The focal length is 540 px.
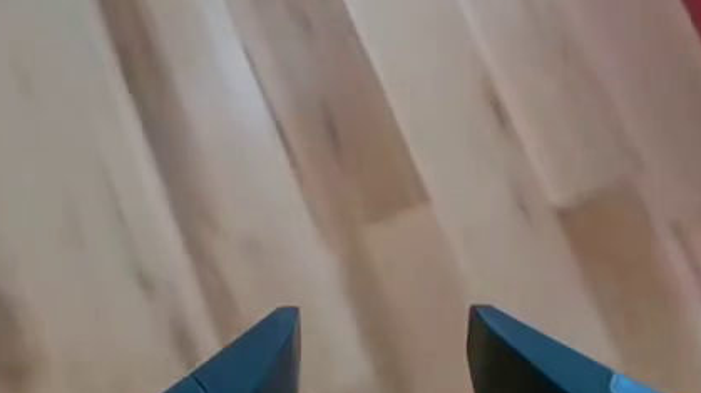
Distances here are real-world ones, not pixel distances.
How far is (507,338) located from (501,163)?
0.13 m

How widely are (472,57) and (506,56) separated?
0.01m

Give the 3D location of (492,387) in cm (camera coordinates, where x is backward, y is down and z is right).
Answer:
(-9.1, 3.3, 2.4)

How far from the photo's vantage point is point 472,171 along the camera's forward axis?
20.8 centimetres

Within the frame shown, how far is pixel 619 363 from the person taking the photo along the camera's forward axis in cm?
19.8

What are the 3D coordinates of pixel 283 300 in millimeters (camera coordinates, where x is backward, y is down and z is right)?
(-183, 36, -23)

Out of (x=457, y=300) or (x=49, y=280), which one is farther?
(x=457, y=300)

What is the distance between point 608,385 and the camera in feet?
0.23

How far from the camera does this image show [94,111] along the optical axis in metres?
0.19

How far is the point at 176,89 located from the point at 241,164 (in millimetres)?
37

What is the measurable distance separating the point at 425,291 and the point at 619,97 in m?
0.12

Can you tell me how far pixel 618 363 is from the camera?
0.20m

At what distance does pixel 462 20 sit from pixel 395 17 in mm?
28

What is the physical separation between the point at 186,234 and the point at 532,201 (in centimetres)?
12.9

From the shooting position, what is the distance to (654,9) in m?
0.24

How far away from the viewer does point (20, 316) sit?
168mm

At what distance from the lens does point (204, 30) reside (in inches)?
8.06

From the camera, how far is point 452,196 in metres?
0.20

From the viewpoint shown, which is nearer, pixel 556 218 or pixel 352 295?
pixel 352 295

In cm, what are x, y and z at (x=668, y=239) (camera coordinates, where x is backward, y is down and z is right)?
(-21.5, 1.7, 12.5)

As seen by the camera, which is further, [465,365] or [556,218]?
[556,218]
